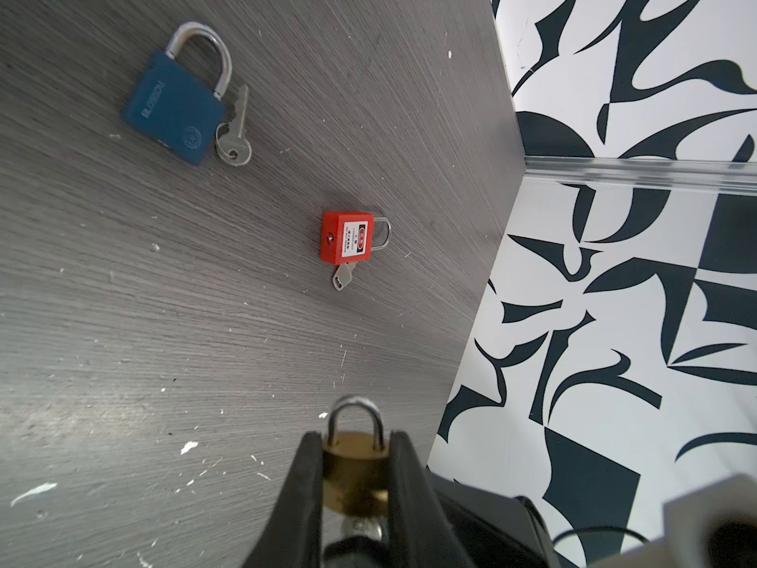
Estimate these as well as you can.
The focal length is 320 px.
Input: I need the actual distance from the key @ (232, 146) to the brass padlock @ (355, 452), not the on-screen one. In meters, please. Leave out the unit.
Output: 0.172
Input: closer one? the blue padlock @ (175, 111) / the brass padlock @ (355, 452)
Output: brass padlock
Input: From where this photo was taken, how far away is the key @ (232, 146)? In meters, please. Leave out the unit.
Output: 0.189
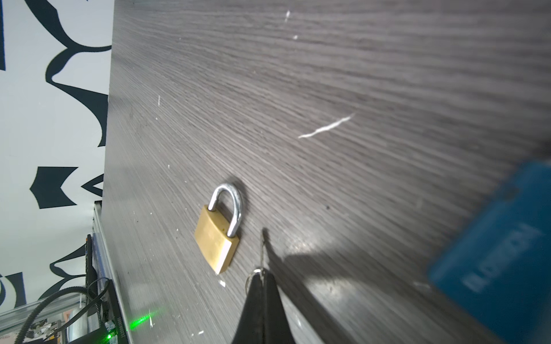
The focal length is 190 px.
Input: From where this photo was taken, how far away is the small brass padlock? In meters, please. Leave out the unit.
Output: 0.120
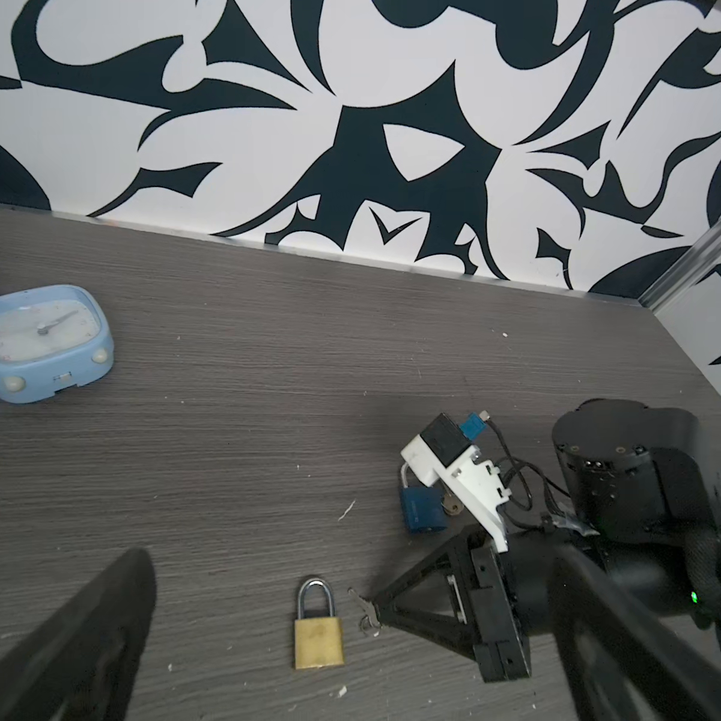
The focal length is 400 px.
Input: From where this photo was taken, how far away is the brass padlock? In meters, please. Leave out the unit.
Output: 0.286
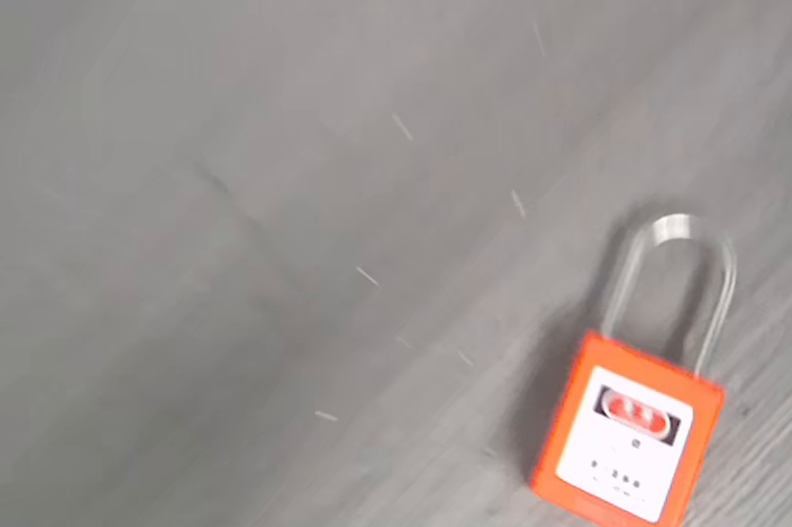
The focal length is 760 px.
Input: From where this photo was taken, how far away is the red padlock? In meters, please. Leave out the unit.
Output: 0.210
